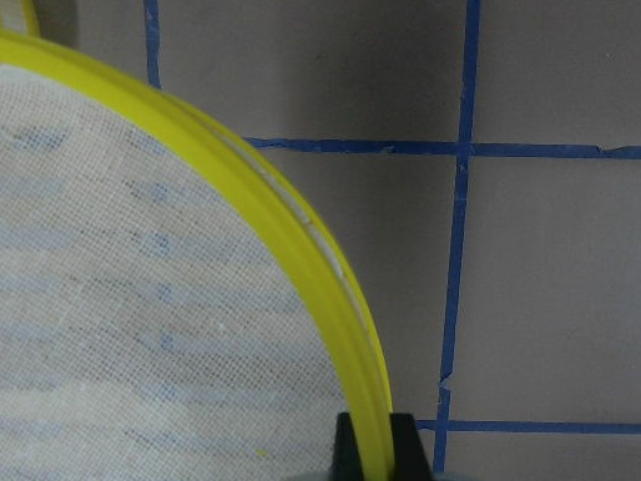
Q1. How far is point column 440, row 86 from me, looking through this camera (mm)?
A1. approximately 437 mm

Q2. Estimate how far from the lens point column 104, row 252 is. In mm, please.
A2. approximately 158 mm

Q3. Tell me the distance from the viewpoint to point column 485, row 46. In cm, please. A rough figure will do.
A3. approximately 43 cm

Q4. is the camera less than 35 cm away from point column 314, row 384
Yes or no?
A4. yes

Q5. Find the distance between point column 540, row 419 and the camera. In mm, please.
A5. approximately 498 mm

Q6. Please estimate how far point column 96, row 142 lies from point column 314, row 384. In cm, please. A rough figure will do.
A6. approximately 8 cm

